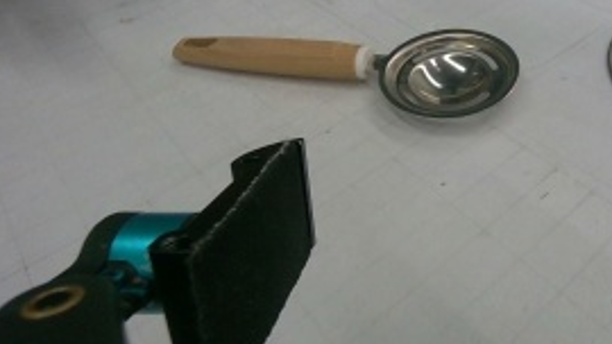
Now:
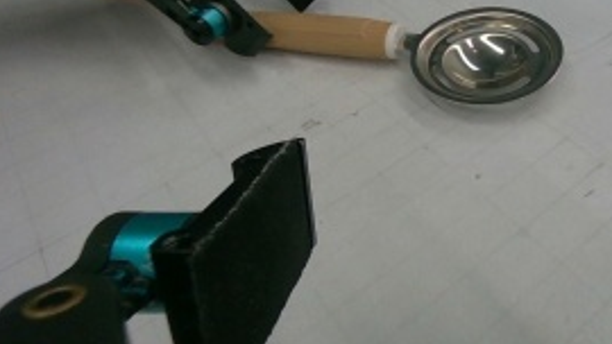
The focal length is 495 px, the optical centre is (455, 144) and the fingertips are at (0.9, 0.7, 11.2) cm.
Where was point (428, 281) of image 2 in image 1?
[398, 280]
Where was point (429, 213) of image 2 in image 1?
[398, 219]
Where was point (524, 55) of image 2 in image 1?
[484, 72]
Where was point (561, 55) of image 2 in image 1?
[517, 71]
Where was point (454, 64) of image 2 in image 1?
[420, 82]
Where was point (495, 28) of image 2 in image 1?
[457, 48]
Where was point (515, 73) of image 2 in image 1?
[476, 89]
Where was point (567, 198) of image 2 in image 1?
[525, 200]
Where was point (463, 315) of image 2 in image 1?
[430, 309]
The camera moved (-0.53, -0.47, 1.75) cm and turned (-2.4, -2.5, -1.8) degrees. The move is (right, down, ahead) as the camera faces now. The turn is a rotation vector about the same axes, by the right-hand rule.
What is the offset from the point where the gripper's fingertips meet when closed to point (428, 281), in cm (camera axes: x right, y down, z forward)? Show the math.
In image 1: (398, 280)
Lens distortion: small
With the camera's turn undone = (398, 280) rotated by (2.4, 2.5, 1.8) degrees = (416, 256)
Disparity in y = 256 - 281 = -25 px
Pixels from centre = 256 - 144 = 112 px
Depth = (focal length · move down - pixels from centre · move ahead) / disparity = (495 · (-0.47) - 112 · 1.75) / (-25) = (-232.65 - 196) / (-25) = -428.65 / (-25) = 17.1 cm
Right of the camera = (x - centre x) · depth / focal length = (428 - 455) · 17.1 / 495 = -0.9 cm
Down from the camera = (y - centre y) · depth / focal length = (281 - 144) · 17.1 / 495 = 4.7 cm
Offset = (right, down, depth) - fingertips = (-0.9, 4.7, 17.1) - (0.9, 0.7, 11.2) = (-1.8, 4.0, 5.9) cm
Between the fingers? no
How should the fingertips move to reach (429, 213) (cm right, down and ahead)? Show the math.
In image 1: (398, 219)
Lens distortion: small
With the camera's turn undone = (398, 219) rotated by (2.4, 2.5, 1.8) degrees = (418, 196)
Disparity in y = 196 - 213 = -17 px
Pixels from centre = 196 - 144 = 52 px
Depth = (focal length · move down - pixels from centre · move ahead) / disparity = (495 · (-0.47) - 52 · 1.75) / (-17) = (-232.65 - 91) / (-17) = -323.65 / (-17) = 19.0 cm
Right of the camera = (x - centre x) · depth / focal length = (429 - 455) · 19.0 / 495 = -1.0 cm
Down from the camera = (y - centre y) · depth / focal length = (213 - 144) · 19.0 / 495 = 2.6 cm
Offset = (right, down, depth) - fingertips = (-1.0, 2.6, 19.0) - (0.9, 0.7, 11.2) = (-1.9, 1.9, 7.8) cm
Between the fingers? no
